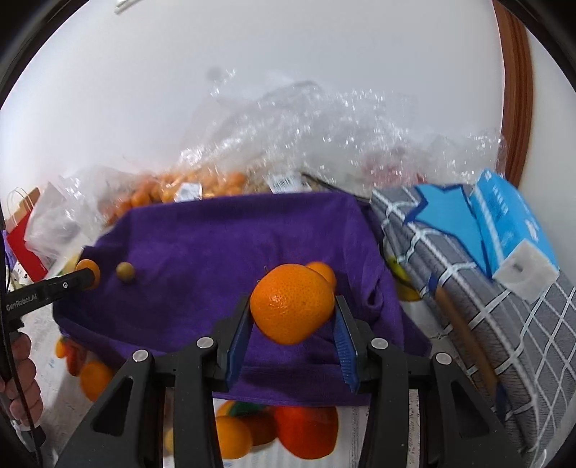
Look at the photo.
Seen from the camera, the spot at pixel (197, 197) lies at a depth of 0.30 meters.
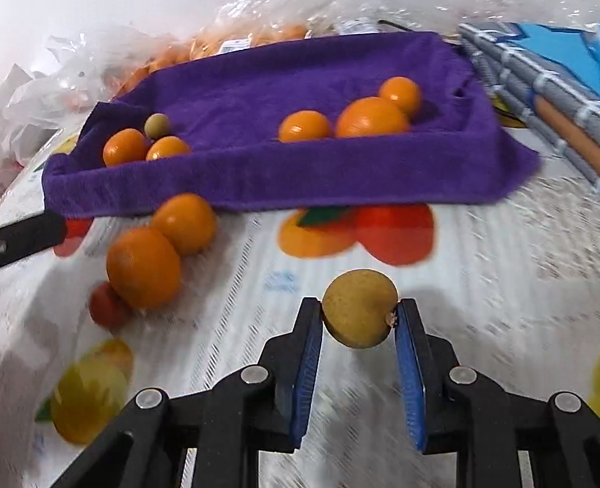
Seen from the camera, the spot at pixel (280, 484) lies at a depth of 0.11 meters.
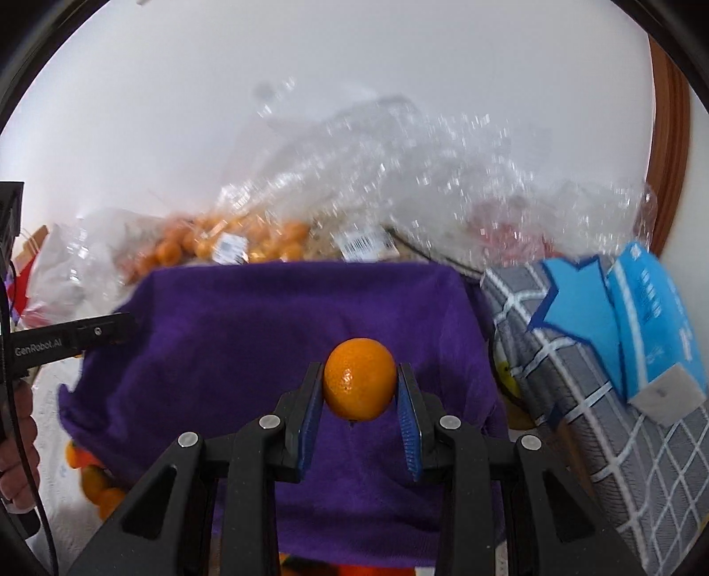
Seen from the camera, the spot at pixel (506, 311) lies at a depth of 0.17 meters.
